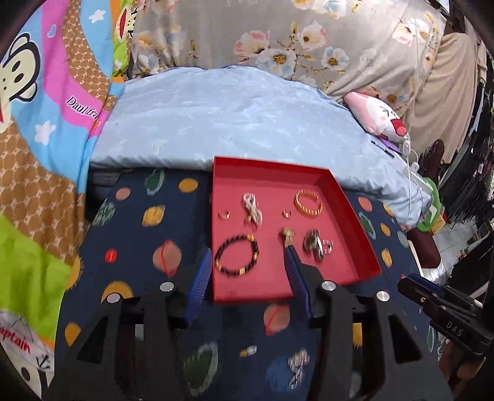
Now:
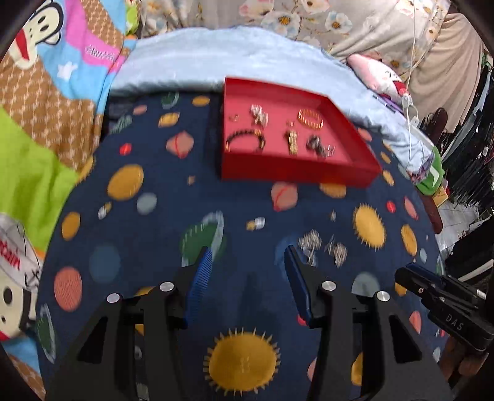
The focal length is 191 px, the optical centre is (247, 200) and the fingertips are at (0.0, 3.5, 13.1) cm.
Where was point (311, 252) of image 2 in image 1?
[299, 369]
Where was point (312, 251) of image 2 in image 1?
[300, 367]
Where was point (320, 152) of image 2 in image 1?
[317, 253]
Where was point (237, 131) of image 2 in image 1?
[228, 239]
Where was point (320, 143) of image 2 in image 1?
[318, 243]
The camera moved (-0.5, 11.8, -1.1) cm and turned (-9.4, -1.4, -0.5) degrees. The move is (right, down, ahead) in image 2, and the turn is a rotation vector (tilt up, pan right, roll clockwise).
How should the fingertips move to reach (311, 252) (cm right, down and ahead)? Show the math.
In image 1: (299, 369)
Lens distortion: too large to triangulate
Estimated depth ≈ 19.7 cm
Right of the camera ≈ 7.2 cm
Down from the camera ≈ 5.8 cm
Offset = (right, down, depth) - fingertips = (7.2, 5.8, 19.7) - (0.0, 3.5, 13.1) = (7.2, 2.3, 6.6) cm
Between the fingers? no
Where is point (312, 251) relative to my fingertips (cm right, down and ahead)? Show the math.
In image 1: (300, 367)
Lens distortion: too large to triangulate
Estimated depth ≈ 19.9 cm
Right of the camera ≈ 7.4 cm
Down from the camera ≈ 5.7 cm
Offset = (right, down, depth) - fingertips = (7.4, 5.7, 19.9) - (0.0, 3.5, 13.1) = (7.4, 2.2, 6.8) cm
Between the fingers? no
